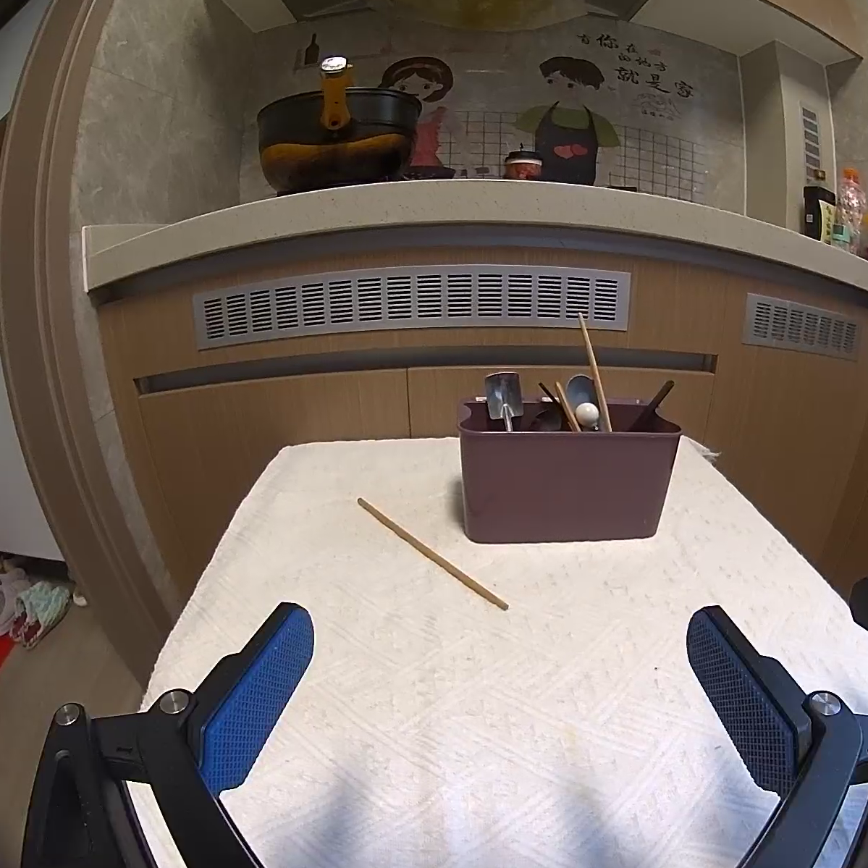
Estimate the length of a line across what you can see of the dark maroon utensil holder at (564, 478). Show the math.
True span ≈ 17.9 cm
Edge pixels: (462, 470), (668, 487)
Apparent span = √((668 − 462)² + (487 − 470)²) = 207 px
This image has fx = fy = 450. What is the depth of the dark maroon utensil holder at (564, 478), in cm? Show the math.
Distance = focal length × true span ÷ apparent span = 450 × 17.9 ÷ 207 = 38.9 cm
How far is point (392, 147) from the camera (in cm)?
58.9
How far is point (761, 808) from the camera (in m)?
0.16
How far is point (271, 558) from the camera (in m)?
0.35
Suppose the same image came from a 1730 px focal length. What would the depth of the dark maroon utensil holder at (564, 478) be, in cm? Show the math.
Distance = focal length × true span ÷ apparent span = 1730 × 17.9 ÷ 207 = 149.6 cm
